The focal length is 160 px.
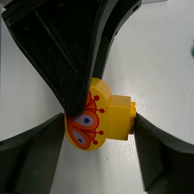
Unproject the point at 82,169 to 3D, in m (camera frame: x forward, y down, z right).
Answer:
(0.297, 0.138, -0.027)

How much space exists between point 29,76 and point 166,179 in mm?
331

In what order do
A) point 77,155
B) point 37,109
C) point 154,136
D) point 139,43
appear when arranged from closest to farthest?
point 154,136
point 77,155
point 37,109
point 139,43

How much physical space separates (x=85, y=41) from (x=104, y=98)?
4.5 cm

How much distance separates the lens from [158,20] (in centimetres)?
36.9

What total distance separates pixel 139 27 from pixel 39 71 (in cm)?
31.8

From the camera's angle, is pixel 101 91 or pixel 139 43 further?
pixel 139 43

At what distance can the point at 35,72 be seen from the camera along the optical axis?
0.347 meters

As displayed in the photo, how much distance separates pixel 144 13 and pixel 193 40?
0.132 meters

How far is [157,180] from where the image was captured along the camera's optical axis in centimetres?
9.5

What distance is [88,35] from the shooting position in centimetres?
11.1

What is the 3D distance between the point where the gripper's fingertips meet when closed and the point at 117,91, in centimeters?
18.9

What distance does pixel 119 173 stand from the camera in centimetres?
29.4

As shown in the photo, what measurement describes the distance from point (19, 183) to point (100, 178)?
240mm

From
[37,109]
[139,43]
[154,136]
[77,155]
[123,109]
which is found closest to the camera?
[154,136]

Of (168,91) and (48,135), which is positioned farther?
(168,91)

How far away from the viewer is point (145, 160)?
0.123 metres

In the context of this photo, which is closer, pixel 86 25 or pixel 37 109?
pixel 86 25

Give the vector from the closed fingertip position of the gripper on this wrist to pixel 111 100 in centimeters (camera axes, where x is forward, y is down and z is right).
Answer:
(-0.9, -1.5, 1.0)

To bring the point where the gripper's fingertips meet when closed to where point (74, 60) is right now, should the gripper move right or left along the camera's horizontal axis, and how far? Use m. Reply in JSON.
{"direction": "left", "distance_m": 0.019}

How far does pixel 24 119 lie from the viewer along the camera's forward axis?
1.061ft

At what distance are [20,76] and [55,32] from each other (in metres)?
0.268

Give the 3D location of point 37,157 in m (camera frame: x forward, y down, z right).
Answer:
(0.103, 0.039, -0.038)

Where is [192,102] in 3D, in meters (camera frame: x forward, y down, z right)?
(0.321, 0.012, 0.202)

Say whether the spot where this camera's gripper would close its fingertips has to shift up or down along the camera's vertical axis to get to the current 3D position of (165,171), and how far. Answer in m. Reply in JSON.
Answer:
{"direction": "down", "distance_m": 0.022}

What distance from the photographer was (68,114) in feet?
0.429

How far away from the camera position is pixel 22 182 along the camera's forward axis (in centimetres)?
8.6
